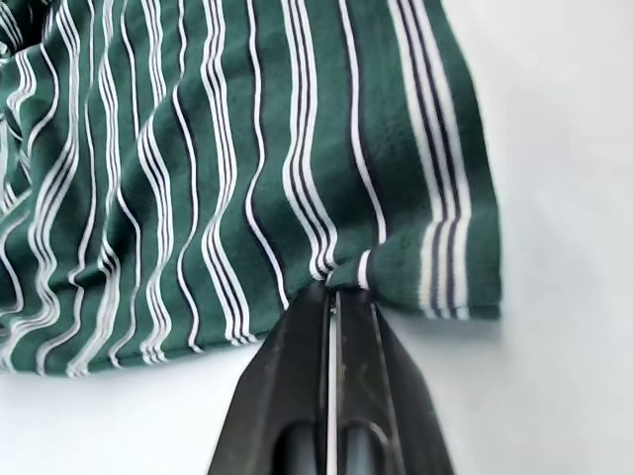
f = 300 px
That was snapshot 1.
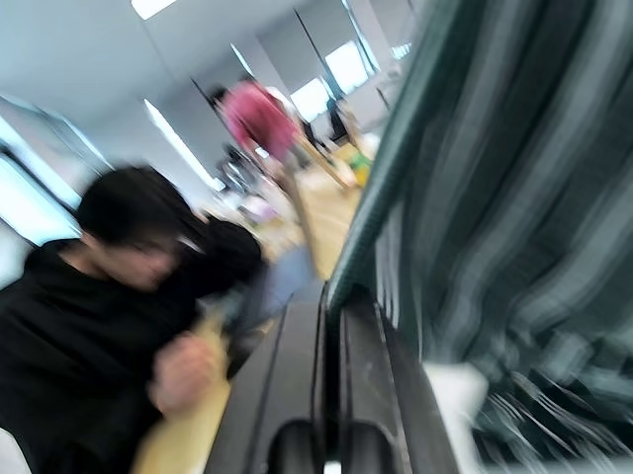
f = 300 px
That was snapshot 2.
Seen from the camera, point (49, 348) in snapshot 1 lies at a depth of 16.2 cm.
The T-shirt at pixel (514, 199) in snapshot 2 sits 11.9 cm from the camera.
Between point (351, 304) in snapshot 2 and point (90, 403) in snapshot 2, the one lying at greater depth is point (90, 403) in snapshot 2.
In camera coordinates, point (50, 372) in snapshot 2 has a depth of 47.9 cm.
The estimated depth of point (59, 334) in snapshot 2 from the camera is 51.3 cm.
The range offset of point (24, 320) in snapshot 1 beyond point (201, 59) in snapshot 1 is 4.5 cm.
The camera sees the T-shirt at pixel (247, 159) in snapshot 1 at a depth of 11.2 cm.
